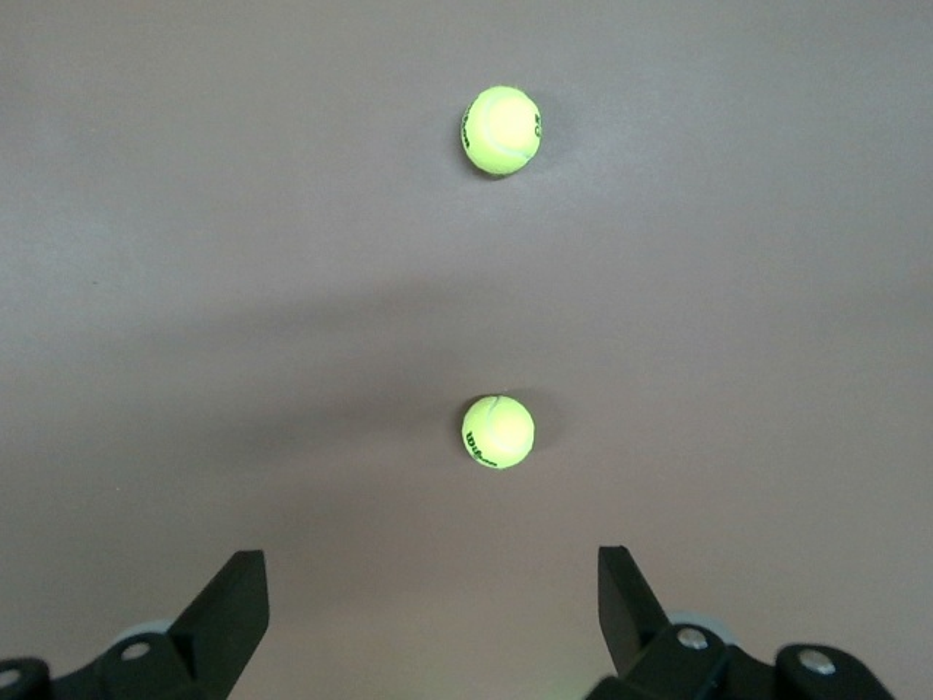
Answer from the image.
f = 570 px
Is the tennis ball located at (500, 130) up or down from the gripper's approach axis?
Up
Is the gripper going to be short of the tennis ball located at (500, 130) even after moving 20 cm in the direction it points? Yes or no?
Yes
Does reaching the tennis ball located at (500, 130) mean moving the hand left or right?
Right
